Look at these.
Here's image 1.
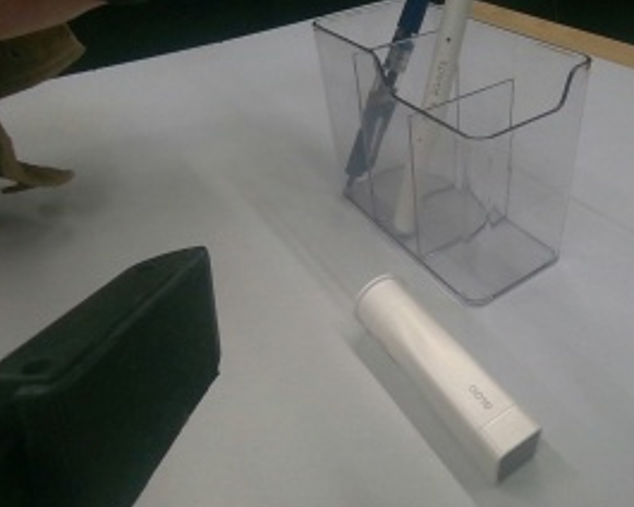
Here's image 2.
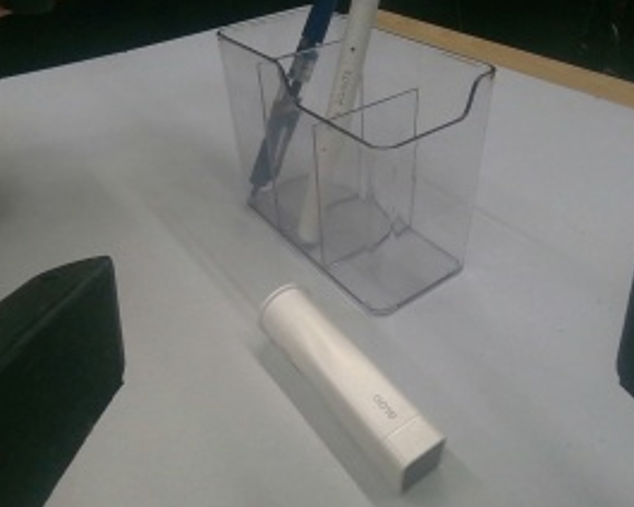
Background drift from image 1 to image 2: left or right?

left

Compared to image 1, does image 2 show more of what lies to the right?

yes

